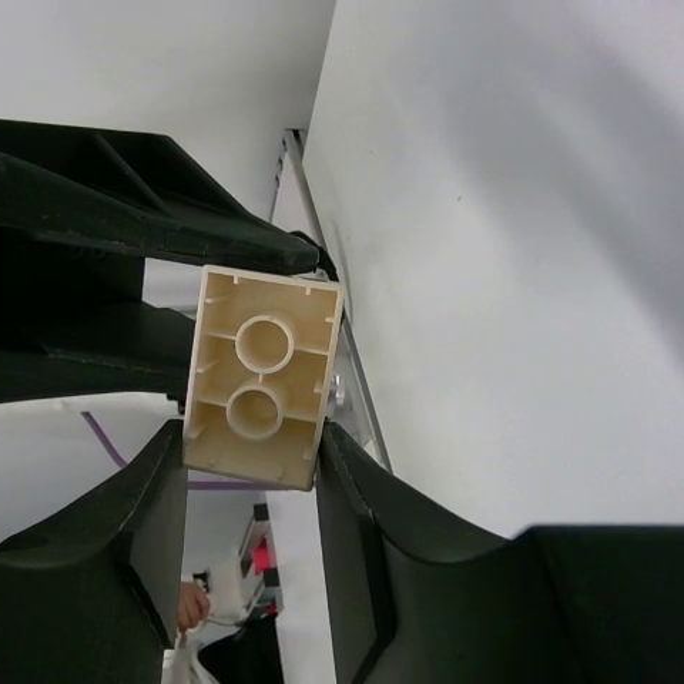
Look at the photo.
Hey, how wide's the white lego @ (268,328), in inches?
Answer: 1.2 in
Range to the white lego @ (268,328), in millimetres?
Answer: 128 mm
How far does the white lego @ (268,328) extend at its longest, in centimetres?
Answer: 4.8 cm
